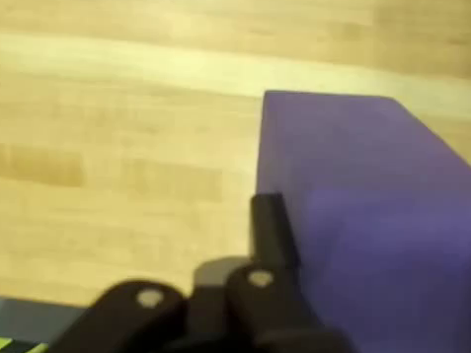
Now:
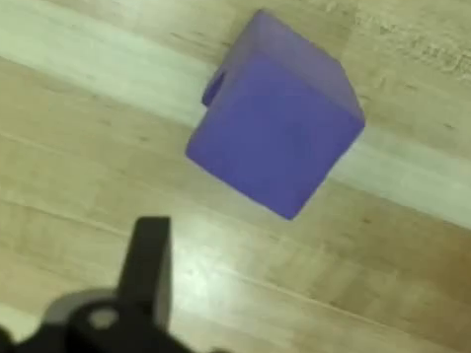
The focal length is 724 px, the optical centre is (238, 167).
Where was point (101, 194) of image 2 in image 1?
out of view
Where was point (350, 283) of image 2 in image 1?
out of view
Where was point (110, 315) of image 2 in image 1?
on the gripper
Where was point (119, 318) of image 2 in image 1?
on the gripper
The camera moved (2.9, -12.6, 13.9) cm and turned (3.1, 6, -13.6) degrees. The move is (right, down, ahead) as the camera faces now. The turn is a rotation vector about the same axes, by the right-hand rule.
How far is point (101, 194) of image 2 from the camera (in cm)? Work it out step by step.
Match in image 1: out of view, so can't triangulate
Depth by eye ≈ 29.6 cm
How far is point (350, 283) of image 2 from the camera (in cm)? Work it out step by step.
Match in image 1: out of view, so can't triangulate
Depth by eye ≈ 30.2 cm
